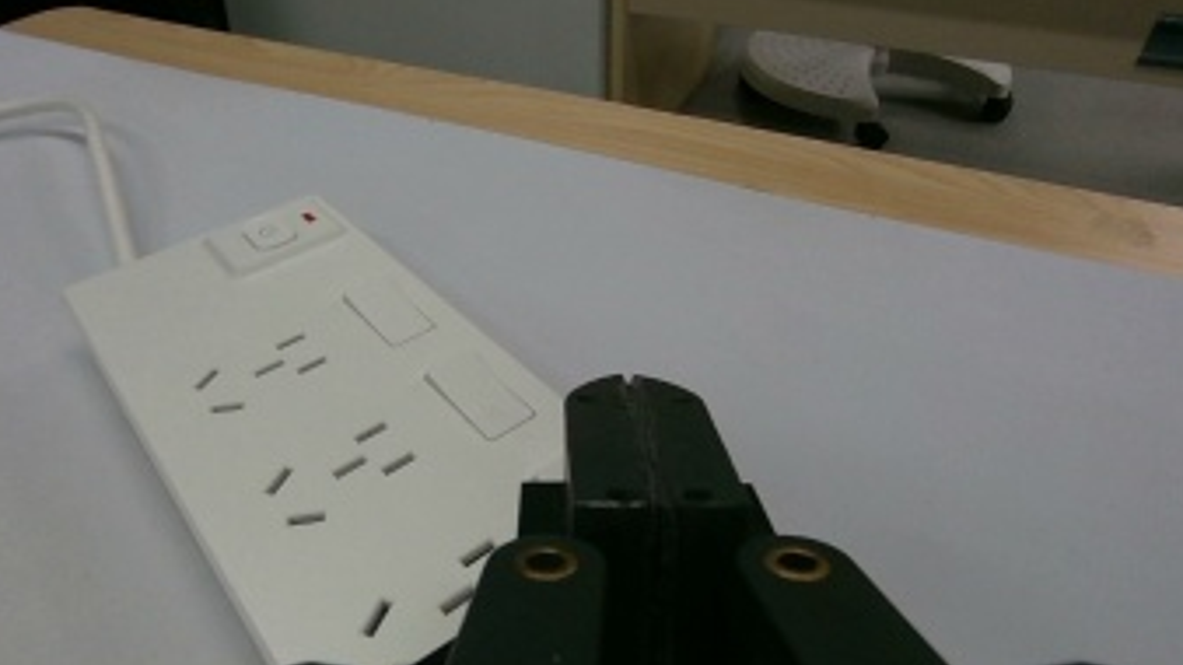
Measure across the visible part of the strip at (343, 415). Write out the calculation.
Real size ≈ 8.3 cm
Endpoints: (183, 507), (483, 335)
Apparent size = √((483 - 183)² + (507 - 335)²) = 346 px
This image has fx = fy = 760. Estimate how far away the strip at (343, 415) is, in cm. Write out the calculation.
Depth = focal length · real size / apparent size = 760 · 8.3 / 346 = 18.2 cm
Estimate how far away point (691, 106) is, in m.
1.793
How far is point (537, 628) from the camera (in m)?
0.063
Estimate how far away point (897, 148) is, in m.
1.662
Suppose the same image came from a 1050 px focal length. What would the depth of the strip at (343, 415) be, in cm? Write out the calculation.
Depth = focal length · real size / apparent size = 1050 · 8.3 / 346 = 25.2 cm
